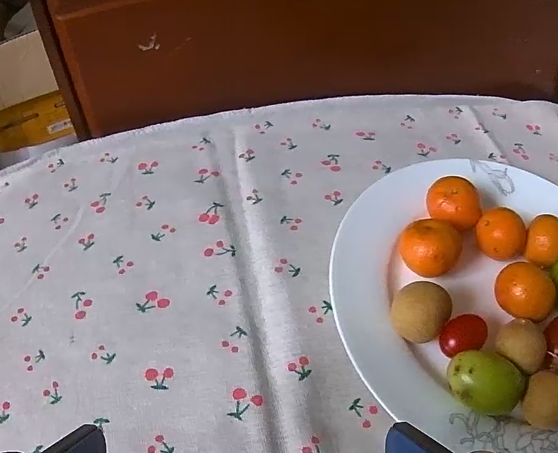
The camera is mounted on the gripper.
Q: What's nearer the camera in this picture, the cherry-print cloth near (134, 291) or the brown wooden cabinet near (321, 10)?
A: the cherry-print cloth
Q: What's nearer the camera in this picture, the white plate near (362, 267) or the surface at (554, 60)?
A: the white plate near (362, 267)
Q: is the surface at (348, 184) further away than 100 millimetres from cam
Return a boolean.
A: true
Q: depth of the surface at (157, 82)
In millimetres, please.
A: approximately 317 millimetres
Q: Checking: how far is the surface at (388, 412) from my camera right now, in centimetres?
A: approximately 17.8 centimetres
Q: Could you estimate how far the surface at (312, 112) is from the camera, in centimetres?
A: approximately 34.1 centimetres
